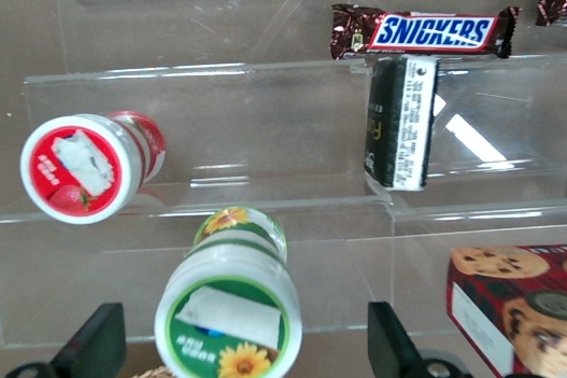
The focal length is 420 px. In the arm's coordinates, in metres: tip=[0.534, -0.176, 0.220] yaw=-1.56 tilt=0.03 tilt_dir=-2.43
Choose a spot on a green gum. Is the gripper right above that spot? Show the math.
Green gum: pixel (230, 309)
Going straight down, the gripper lands at: (247, 306)
Error right in the image ~ -0.006 m
Error up in the image ~ 0.003 m
Image right, in the arm's axes = (cos(yaw), sin(yaw)) = (cos(-1.56), sin(-1.56)) = (0.011, -1.000)
Image up, in the arm's axes = (-sin(yaw), cos(yaw)) = (1.000, 0.011)
Move = error right * image right + error up * image up = -0.006 * (0.011, -1.000) + 0.003 * (1.000, 0.011) = (0.003, 0.006) m
Goal = tip + move = (0.534, -0.176) + (0.003, 0.006) = (0.537, -0.170) m
Length of the move = sqrt(0.003**2 + 0.006**2) = 0.007 m
Lined up (within 0.02 m)? 0.007 < 0.02, so yes
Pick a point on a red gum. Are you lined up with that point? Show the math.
Red gum: pixel (86, 164)
Going straight down, the gripper lands at: (247, 306)
Error right in the image ~ -0.079 m
Error up in the image ~ 0.048 m
Image right, in the arm's axes = (cos(yaw), sin(yaw)) = (cos(-1.56), sin(-1.56)) = (0.011, -1.000)
Image up, in the arm's axes = (-sin(yaw), cos(yaw)) = (1.000, 0.011)
Move = error right * image right + error up * image up = -0.079 * (0.011, -1.000) + 0.048 * (1.000, 0.011) = (0.047, 0.080) m
Goal = tip + move = (0.534, -0.176) + (0.047, 0.080) = (0.581, -0.096) m
Length of the move = sqrt(0.047**2 + 0.080**2) = 0.093 m
Lined up (within 0.02 m)? 0.093 >= 0.02, so no
